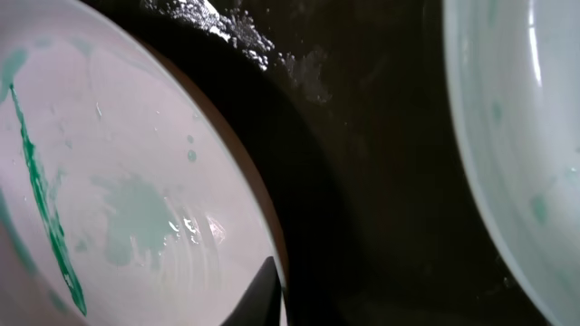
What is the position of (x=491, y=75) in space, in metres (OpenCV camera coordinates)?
(0.044, -0.019, 0.062)

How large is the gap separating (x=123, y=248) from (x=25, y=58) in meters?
0.080

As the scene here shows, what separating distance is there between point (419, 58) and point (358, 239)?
2.00 inches

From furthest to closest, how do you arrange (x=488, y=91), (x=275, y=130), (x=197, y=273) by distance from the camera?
(x=197, y=273)
(x=275, y=130)
(x=488, y=91)

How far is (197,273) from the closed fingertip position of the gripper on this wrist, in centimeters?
3.5

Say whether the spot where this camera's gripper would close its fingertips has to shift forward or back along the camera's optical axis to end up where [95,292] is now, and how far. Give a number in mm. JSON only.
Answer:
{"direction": "forward", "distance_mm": 42}

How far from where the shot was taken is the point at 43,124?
114mm

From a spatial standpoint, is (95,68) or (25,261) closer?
(95,68)

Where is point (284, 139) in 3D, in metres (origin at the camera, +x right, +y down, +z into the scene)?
(-0.001, -0.007, 0.085)

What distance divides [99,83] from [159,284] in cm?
7.8

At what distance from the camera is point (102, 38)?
0.298 ft

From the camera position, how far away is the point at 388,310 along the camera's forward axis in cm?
8.9

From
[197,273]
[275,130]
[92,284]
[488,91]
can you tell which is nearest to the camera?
[488,91]

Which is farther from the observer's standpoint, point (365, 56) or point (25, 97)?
point (25, 97)

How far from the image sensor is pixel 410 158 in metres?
0.074

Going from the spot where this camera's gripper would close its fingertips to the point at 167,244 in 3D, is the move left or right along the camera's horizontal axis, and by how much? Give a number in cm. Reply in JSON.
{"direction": "left", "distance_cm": 4.4}

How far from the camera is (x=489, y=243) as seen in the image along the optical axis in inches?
2.85

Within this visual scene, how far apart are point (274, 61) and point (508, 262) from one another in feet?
0.258

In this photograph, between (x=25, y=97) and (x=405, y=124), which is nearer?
(x=405, y=124)

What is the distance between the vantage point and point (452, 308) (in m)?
0.081

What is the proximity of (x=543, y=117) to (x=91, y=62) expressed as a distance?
4.89 inches

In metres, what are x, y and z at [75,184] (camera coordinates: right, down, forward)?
(-0.086, 0.009, 0.118)

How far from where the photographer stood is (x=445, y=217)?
75 millimetres

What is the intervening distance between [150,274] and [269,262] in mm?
61

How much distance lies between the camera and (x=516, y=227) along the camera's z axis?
2.72 inches

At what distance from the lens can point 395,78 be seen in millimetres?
70

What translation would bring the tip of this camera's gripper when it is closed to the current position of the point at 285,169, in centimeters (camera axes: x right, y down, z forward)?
(0.0, -3.3, -0.7)
